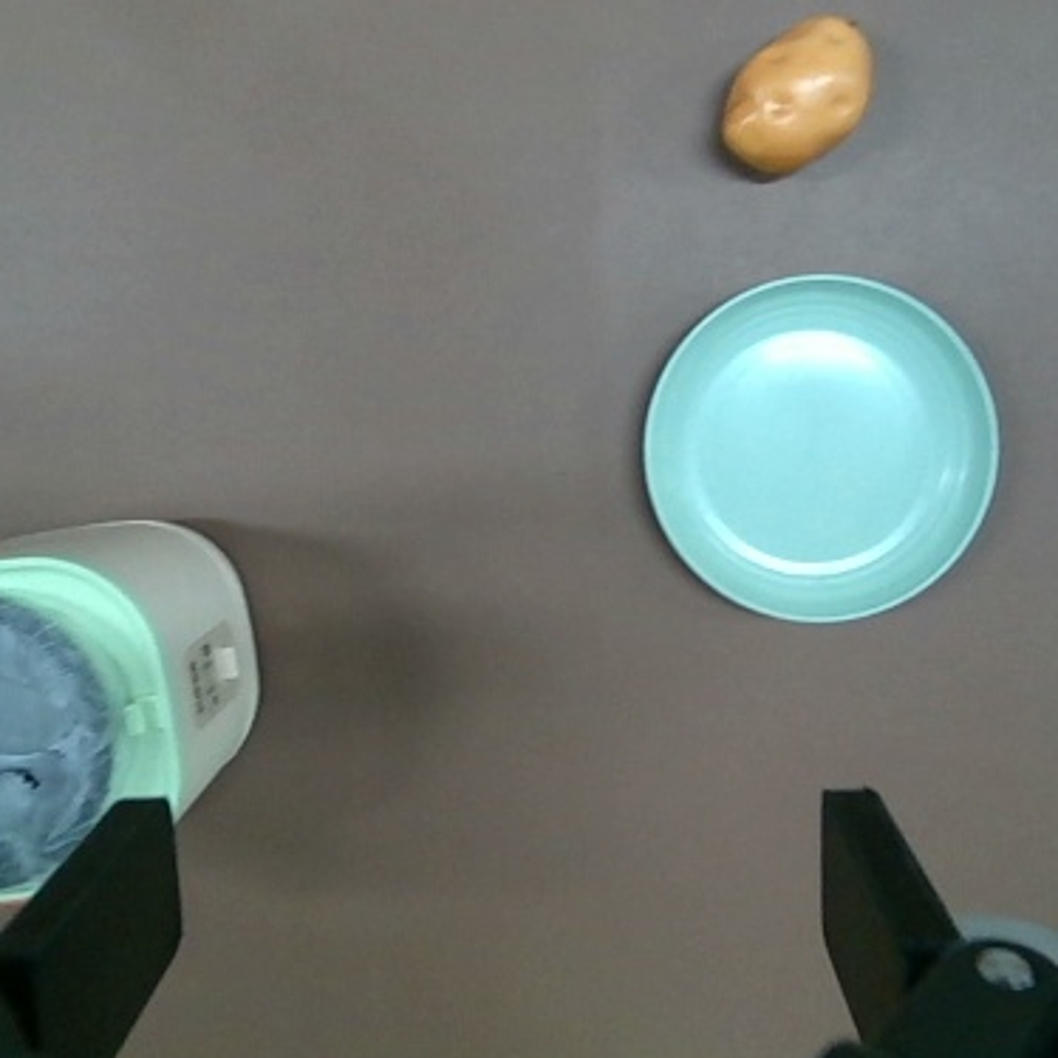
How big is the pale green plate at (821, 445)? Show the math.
True size ≈ 20.4 cm
Edges: (640, 449), (1000, 449)
Size in the image = 1000 − 640 = 360 px
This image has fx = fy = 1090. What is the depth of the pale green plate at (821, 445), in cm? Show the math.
Distance from the camera = focal length × true size ÷ size in the image = 1090 × 20.4 ÷ 360 = 61.8 cm
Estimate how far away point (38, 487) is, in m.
0.66
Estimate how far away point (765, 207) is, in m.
0.63
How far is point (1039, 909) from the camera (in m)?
0.65
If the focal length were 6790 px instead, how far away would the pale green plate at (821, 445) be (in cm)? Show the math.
Distance from the camera = focal length × true size ÷ size in the image = 6790 × 20.4 ÷ 360 = 384.8 cm
